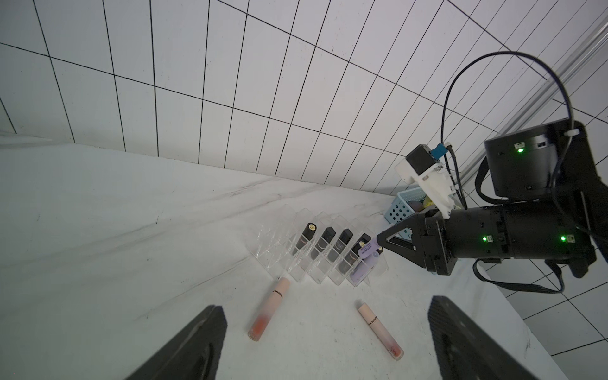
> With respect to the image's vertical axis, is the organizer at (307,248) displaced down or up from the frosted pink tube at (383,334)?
Up
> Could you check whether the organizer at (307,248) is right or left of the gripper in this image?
Left
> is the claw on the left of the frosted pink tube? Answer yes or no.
Yes
